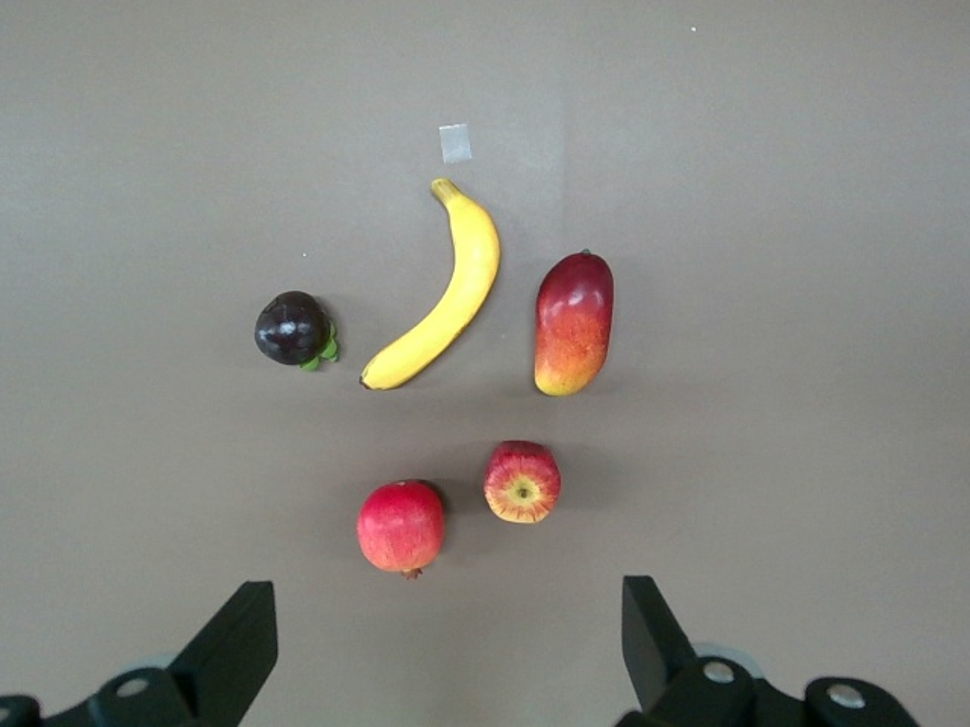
I need the 3D location of the pomegranate in the camera's coordinate frame (x right, y down, z forward). What is it in centimetres?

[-7.4, 12.3, 49.5]

x, y, z in centimetres of the banana relative to the camera (x right, y down, z forward)?

[-7.1, -1.1, 49.6]

